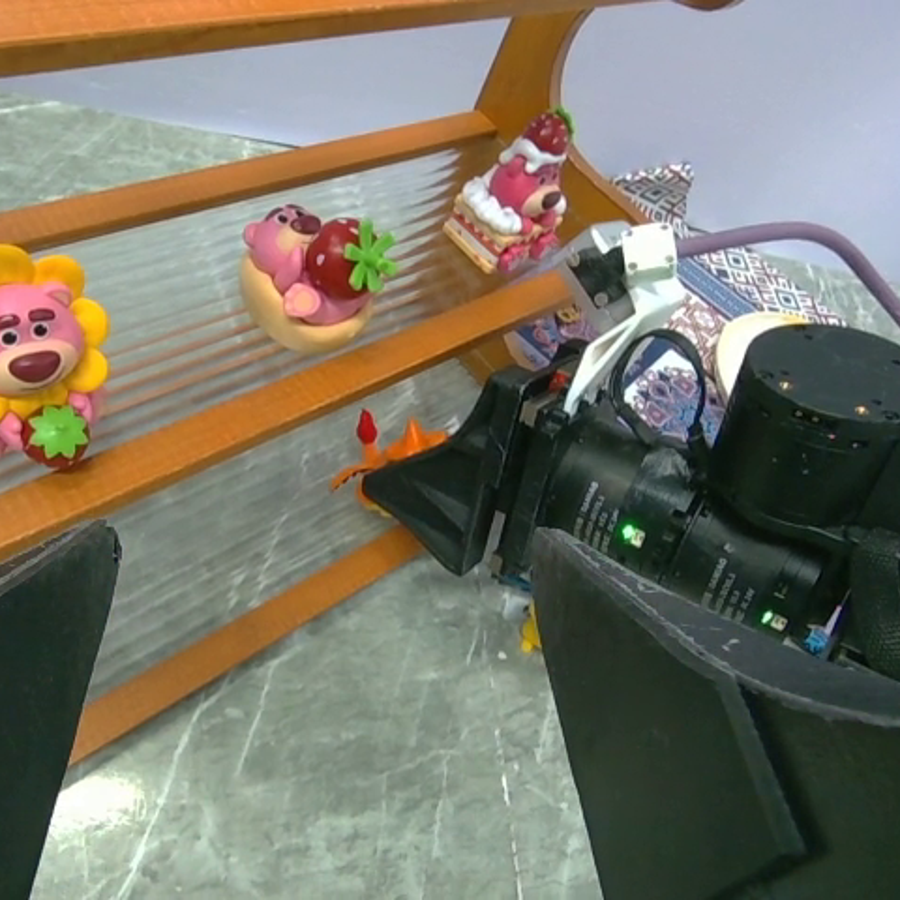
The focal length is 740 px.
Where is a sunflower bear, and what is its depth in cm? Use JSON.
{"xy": [14, 338], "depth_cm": 21.8}
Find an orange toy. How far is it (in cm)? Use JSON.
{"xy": [415, 441], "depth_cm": 38.7}
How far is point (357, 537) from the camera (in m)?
0.45
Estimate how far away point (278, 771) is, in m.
0.36
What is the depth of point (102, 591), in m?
0.14
